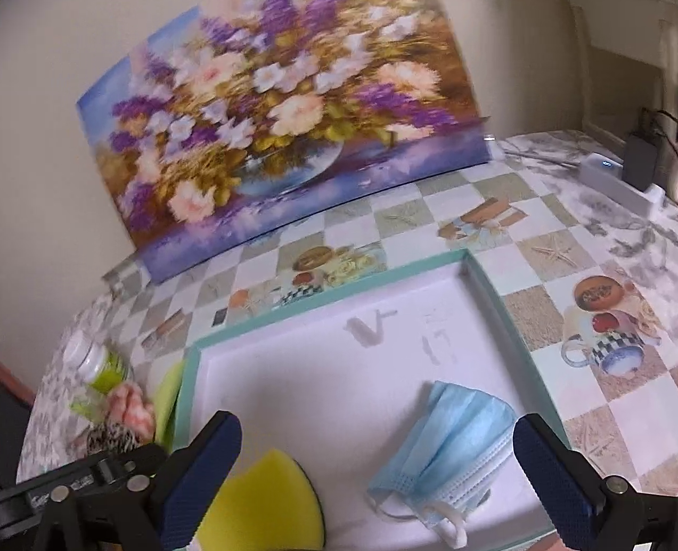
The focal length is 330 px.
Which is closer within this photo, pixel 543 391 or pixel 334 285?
pixel 543 391

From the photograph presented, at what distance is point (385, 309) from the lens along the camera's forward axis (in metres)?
0.29

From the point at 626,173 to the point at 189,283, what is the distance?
24.06 inches

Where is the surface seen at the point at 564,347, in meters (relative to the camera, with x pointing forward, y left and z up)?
(0.199, -0.169, -0.050)

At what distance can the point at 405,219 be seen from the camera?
14.76 inches

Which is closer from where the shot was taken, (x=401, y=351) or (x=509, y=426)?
(x=509, y=426)

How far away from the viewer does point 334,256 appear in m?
0.37

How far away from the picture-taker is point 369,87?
15.09 inches

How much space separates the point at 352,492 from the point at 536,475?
15.1cm

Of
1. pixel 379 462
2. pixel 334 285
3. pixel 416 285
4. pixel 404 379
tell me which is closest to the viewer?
pixel 379 462

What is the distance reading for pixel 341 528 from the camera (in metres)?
0.17

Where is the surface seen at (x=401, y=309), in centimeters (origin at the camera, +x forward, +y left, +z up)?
(28.2, -5.4, -3.0)

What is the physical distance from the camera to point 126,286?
22.89 inches

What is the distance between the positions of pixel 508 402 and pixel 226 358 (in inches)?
10.57

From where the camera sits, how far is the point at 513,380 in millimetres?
197

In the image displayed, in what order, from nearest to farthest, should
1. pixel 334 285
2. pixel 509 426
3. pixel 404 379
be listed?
pixel 509 426, pixel 404 379, pixel 334 285

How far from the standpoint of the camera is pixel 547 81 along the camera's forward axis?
1.342 feet

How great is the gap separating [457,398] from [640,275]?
0.724 ft

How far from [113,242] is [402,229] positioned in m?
0.61

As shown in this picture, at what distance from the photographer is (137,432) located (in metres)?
0.26

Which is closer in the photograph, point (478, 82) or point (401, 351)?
point (401, 351)

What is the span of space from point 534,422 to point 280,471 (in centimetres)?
16.6

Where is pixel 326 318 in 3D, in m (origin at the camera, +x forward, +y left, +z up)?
(0.306, 0.012, -0.040)
